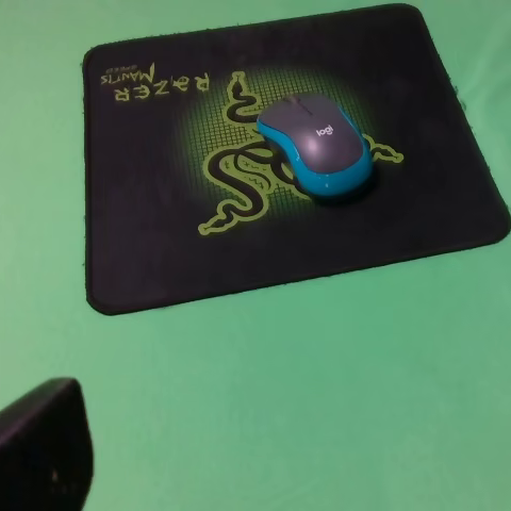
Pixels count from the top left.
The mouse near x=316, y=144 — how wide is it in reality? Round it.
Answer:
5 centimetres
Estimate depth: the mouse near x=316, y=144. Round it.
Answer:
42 centimetres
